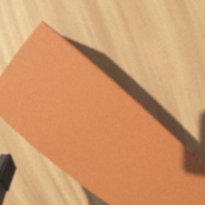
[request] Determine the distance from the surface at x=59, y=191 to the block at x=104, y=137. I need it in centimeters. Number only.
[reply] 7.0
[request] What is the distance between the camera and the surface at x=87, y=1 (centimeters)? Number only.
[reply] 10.6
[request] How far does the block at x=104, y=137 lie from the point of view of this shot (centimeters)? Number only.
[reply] 8.1
